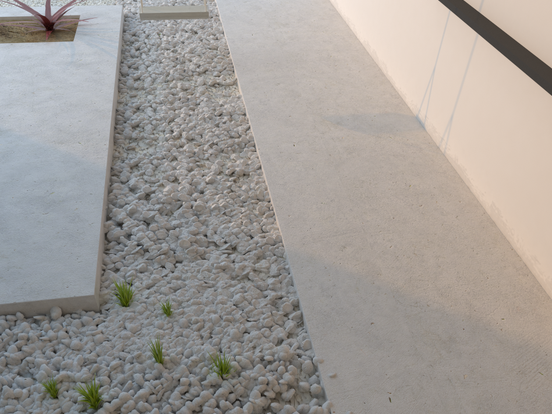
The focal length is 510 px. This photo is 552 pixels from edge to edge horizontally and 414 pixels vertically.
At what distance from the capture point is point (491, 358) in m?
1.95

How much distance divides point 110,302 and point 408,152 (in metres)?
1.89

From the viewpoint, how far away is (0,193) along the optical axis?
2506 millimetres

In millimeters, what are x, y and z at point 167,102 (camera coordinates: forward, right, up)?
(3477, -718, 692)

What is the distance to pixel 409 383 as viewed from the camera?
1.85 m

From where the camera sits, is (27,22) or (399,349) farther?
(27,22)

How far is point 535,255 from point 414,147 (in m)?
1.05

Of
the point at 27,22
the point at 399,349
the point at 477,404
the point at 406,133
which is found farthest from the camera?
the point at 27,22

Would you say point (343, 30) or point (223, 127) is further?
point (343, 30)

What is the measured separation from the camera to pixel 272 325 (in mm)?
2067

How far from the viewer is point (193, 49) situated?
162 inches

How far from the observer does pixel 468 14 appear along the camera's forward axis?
258 cm

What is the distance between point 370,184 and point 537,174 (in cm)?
83

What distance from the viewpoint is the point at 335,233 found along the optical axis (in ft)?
8.13

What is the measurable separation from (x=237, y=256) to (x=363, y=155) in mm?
1096

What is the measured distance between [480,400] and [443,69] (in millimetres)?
1925

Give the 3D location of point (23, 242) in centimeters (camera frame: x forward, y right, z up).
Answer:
(225, -111, -16)

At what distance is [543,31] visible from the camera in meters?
2.17

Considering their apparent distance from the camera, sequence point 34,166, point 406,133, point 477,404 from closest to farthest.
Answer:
point 477,404, point 34,166, point 406,133

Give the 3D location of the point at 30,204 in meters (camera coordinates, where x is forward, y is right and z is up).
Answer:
(2.46, -1.17, 0.01)

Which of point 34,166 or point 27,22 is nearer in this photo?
point 34,166

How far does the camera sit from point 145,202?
262cm

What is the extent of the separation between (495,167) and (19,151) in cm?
248
